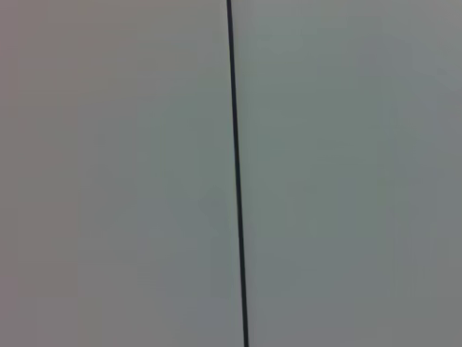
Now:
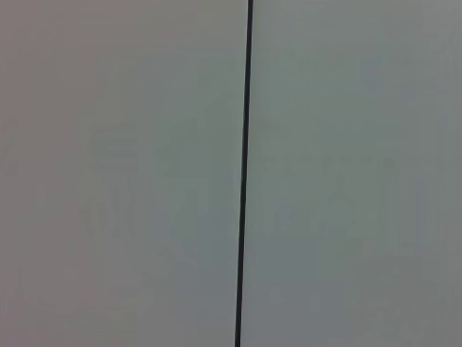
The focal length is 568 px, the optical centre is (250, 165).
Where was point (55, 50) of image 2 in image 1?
[51, 113]
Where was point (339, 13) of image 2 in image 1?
[311, 54]
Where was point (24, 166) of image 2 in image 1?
[30, 224]
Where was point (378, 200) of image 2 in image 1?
[365, 223]
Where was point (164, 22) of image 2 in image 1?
[150, 78]
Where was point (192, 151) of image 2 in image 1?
[186, 194]
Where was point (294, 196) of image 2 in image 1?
[286, 227]
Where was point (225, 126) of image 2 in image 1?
[216, 168]
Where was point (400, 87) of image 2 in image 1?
[375, 116]
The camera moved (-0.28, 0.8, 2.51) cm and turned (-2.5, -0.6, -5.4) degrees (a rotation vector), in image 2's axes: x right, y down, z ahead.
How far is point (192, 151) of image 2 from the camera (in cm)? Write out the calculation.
Same point in image 1: (186, 194)
Lens distortion: small
Without the rotation = (186, 194) rotated by (2.5, 0.6, 5.4) degrees = (191, 163)
Disparity in y = 163 - 151 = 12 px
Pixels from centre = 163 - 165 = -2 px
Depth = (focal length · move down - pixels from centre · move ahead) / disparity = (568 · 0.8 - (-2) · 2.51) / 12 = (454.4 - (-5.02)) / 12 = 459.42 / 12 = 38.3 cm
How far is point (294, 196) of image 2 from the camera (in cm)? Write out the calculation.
Same point in image 1: (286, 227)
Lens distortion: small
Without the rotation = (286, 227) rotated by (2.5, 0.6, 5.4) degrees = (287, 205)
Disparity in y = 205 - 196 = 9 px, too small to triangulate
Depth by eye ≈ 39.3 cm
